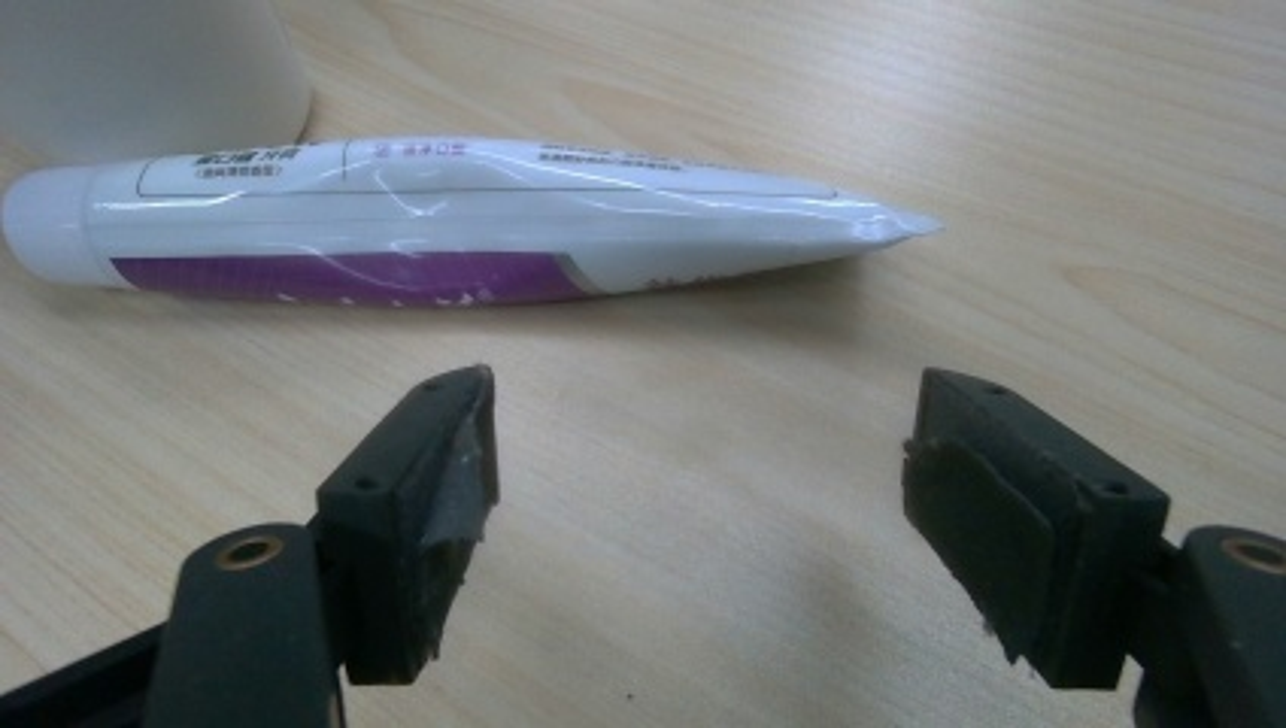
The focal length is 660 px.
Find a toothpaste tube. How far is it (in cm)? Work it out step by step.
Location: (362, 219)
Endpoints: (470, 141), (470, 301)
Apparent size = 301 - 141 = 160 px
Actual size ≈ 3.5 cm
Distance from the camera = focal length * actual size / apparent size = 660 * 3.5 / 160 = 14.4 cm
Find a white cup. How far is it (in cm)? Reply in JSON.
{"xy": [134, 77], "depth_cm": 14.5}
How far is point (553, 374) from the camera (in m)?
0.151
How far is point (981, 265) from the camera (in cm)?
16.4
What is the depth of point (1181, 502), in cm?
13.4
